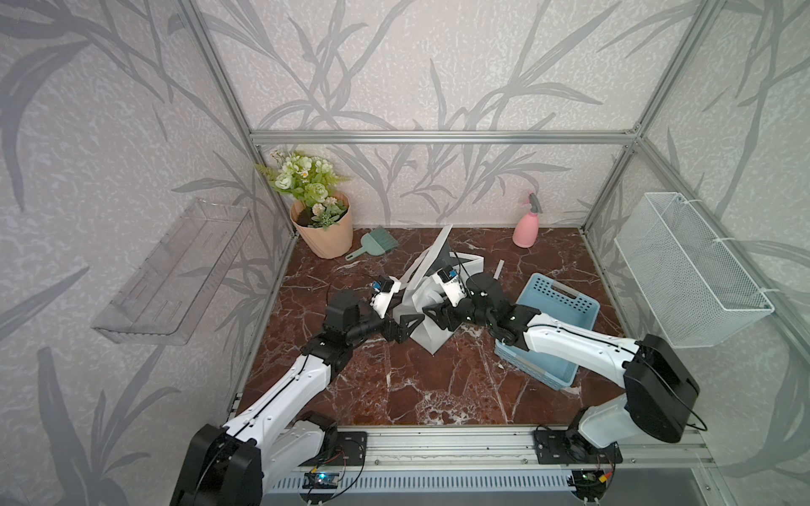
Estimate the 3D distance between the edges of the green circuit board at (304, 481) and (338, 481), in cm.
7.8
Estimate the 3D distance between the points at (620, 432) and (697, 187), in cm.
63.5
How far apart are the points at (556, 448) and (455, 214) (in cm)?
81.4
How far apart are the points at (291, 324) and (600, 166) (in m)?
1.158
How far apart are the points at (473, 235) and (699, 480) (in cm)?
89.0
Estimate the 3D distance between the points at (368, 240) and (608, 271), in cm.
90.4
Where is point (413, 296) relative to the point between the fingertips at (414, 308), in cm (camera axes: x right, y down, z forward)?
-0.2, -3.4, -2.5
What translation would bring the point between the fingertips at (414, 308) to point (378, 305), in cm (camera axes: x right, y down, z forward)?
-7.9, -2.0, -7.7
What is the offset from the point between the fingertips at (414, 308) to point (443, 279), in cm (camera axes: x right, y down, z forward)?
6.9, -7.9, -6.3
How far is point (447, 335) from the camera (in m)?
0.900
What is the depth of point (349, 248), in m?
1.156
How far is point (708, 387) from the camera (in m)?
0.753
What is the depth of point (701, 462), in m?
0.734
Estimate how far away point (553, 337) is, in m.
0.550
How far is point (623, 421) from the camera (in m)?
0.523
